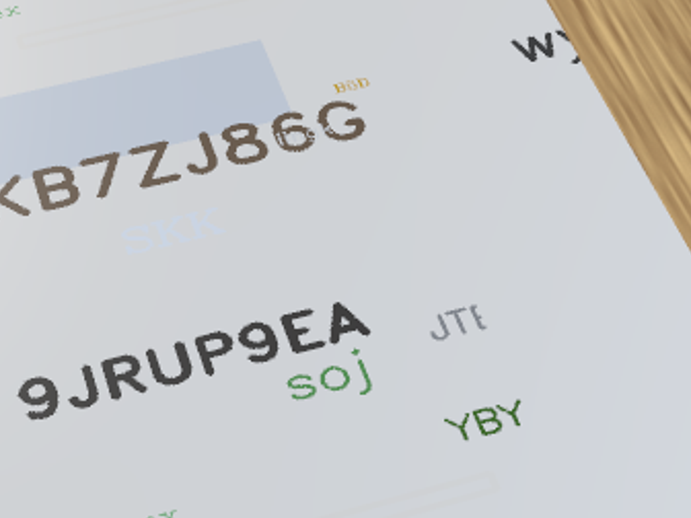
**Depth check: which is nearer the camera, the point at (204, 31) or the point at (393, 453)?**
point at (393, 453)

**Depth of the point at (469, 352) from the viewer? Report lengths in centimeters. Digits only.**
51.5

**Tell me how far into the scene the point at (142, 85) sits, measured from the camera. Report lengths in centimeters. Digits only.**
58.5

